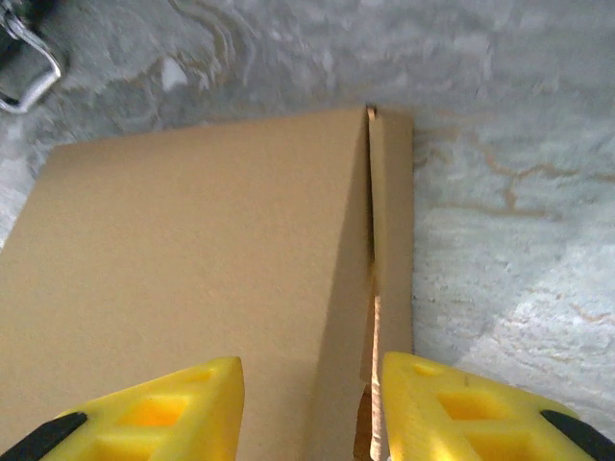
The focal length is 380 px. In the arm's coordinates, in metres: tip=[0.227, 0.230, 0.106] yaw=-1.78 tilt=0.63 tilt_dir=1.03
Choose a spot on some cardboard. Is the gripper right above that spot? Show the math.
Cardboard: at (163, 254)
Spot straight below the gripper: (427, 267)
Offset right in the image ≈ -0.087 m
Offset up in the image ≈ 0.011 m
Image right, in the arm's axes = (cos(yaw), sin(yaw)) = (cos(-1.78), sin(-1.78)) = (-0.208, -0.978)
Image up, in the arm's axes = (-sin(yaw), cos(yaw)) = (0.978, -0.208)
Move = offset right × image right + offset up × image up = -0.087 × (-0.208, -0.978) + 0.011 × (0.978, -0.208) = (0.029, 0.083) m
Target = tip + move = (0.227, 0.230) + (0.029, 0.083) = (0.256, 0.313) m
Distance to move = √(0.029² + 0.083²) = 0.088 m
Lined up (within 0.02 m)? 0.088 ≥ 0.02, so no
